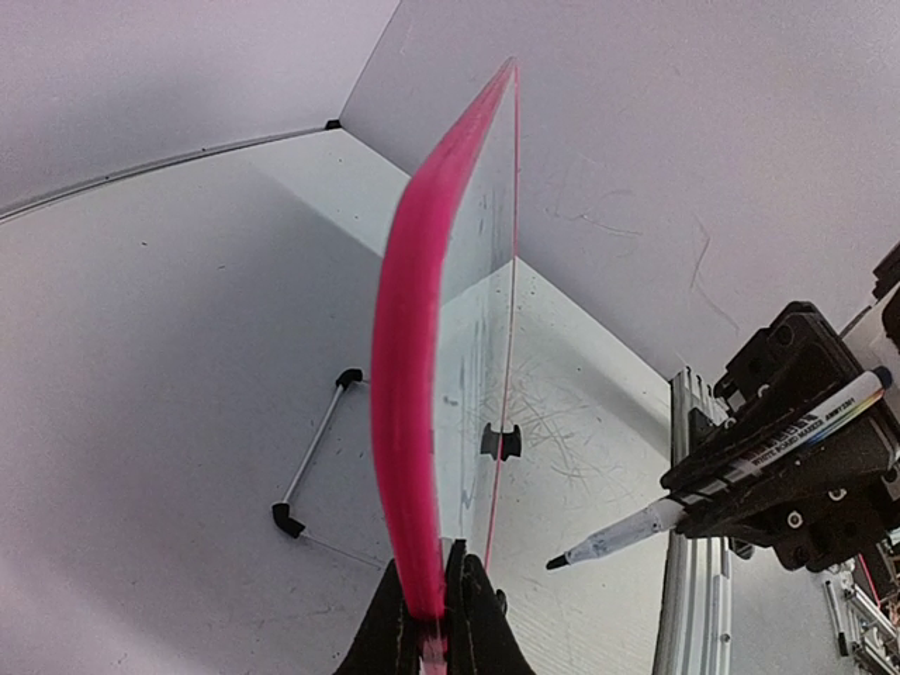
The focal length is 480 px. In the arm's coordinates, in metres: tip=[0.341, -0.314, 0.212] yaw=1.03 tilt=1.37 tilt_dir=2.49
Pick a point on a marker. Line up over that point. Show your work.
Marker: pixel (838, 414)
Going straight down, the gripper lands: below the picture
Error right in the picture ≈ 0.110 m
Error up in the picture ≈ 0.031 m
Picture right, in the arm's axes = (cos(yaw), sin(yaw)) = (cos(1.03), sin(1.03)) = (0.515, 0.857)
Picture up, in the arm's axes = (-sin(yaw), cos(yaw)) = (-0.857, 0.515)
Move = error right * picture right + error up * picture up = 0.110 * (0.515, 0.857) + 0.031 * (-0.857, 0.515) = (0.030, 0.110) m
Goal = tip + move = (0.341, -0.314) + (0.030, 0.110) = (0.371, -0.204) m
Distance to move = sqrt(0.030^2 + 0.110^2) = 0.114 m
Lined up before moving (within 0.02 m)? 0.114 >= 0.02, so no
